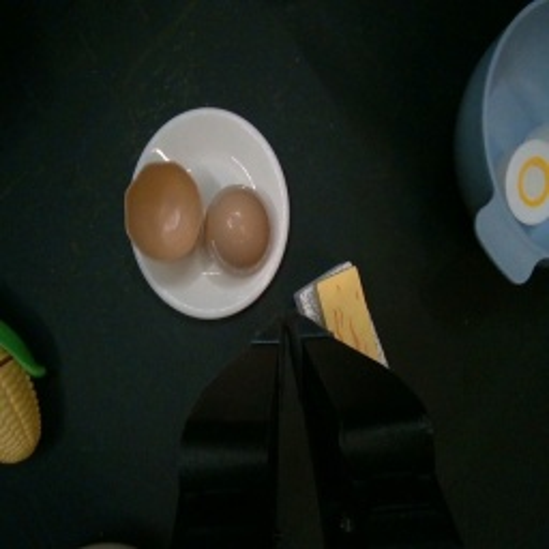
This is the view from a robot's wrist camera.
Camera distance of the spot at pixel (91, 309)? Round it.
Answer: 19cm
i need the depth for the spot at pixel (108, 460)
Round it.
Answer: 19cm
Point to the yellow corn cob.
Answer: (18, 397)
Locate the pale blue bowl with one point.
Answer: (496, 234)
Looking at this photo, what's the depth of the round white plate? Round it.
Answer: 19cm
